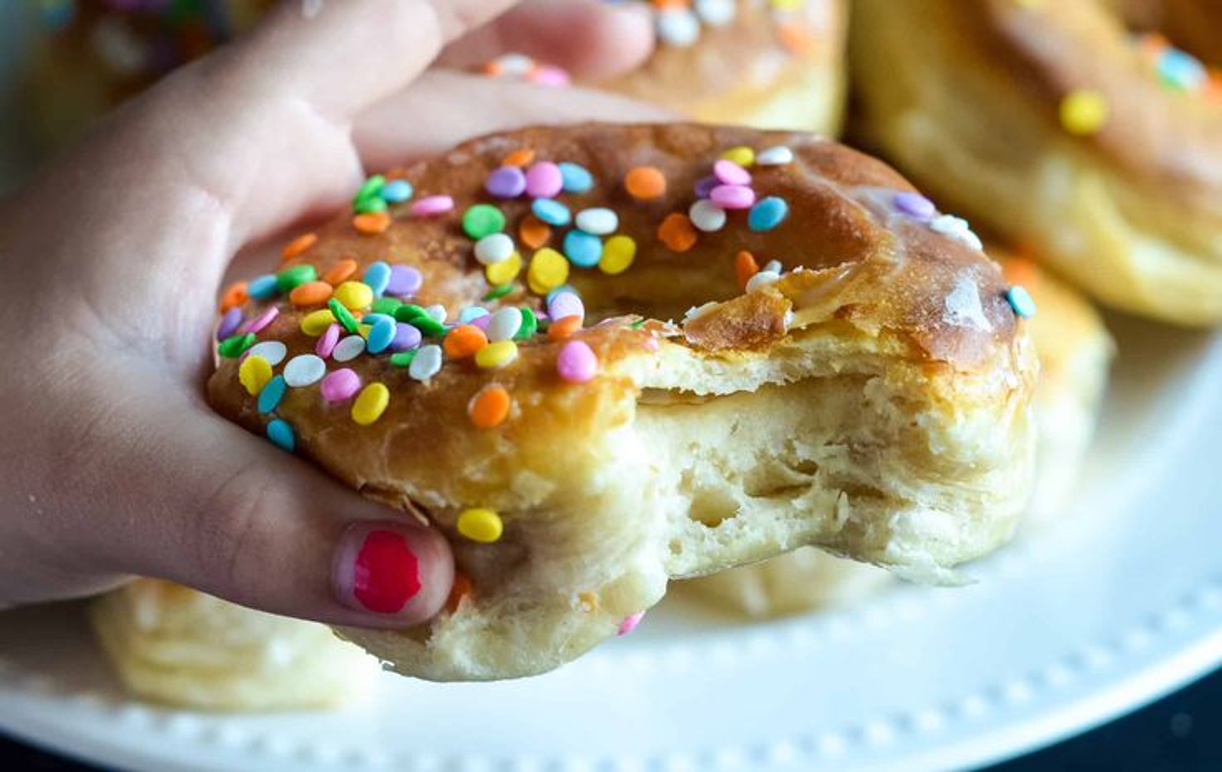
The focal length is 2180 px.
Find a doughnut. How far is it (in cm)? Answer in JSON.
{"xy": [640, 371], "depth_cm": 20.2}
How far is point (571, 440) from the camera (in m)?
0.198
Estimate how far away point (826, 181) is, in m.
0.237
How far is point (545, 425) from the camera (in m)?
0.198
